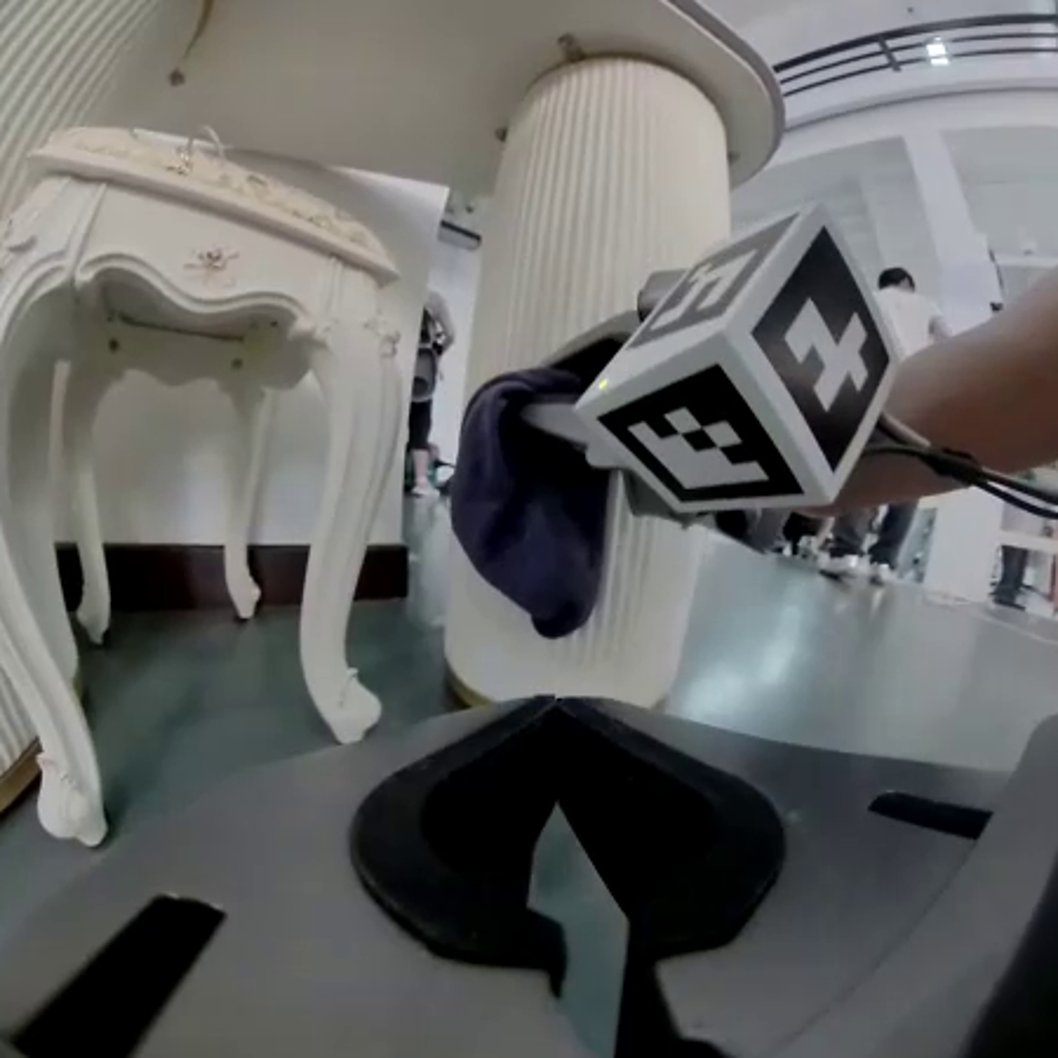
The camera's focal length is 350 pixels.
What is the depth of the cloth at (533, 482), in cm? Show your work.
Actual size: about 10.4 cm
Opposite edges: (456, 475), (608, 489)
Size in pixels = sqrt((608 - 456)^2 + (489 - 475)^2) = 153 px
Depth = focal length * actual size / size in pixels = 350 * 10.4 / 153 = 23.8 cm
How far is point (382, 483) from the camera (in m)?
0.243
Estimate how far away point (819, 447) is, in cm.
8.1
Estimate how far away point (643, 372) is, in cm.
9.2
